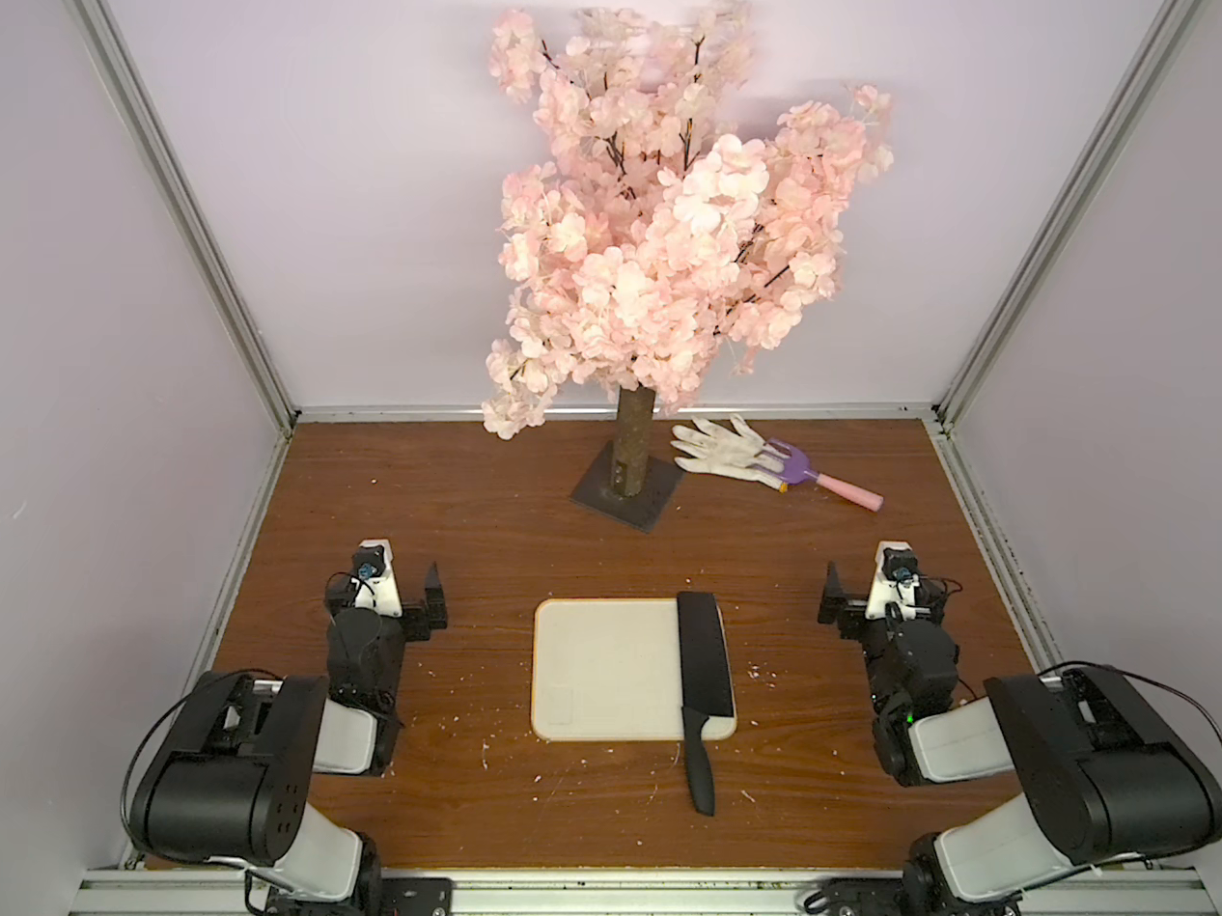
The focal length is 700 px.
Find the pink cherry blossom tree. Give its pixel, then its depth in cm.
(649, 242), 61.7 cm
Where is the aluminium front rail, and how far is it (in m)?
(1127, 915), 0.753 m
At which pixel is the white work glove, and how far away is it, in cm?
(702, 444), 118.7 cm
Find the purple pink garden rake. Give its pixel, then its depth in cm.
(797, 469), 113.6 cm
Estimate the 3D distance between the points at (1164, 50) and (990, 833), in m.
0.86
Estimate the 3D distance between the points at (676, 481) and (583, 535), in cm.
18.2
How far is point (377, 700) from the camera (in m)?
0.72
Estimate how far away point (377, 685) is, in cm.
73.4
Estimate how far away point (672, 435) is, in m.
1.20
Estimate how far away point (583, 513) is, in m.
1.11
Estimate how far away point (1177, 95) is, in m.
0.82
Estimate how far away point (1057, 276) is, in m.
1.00
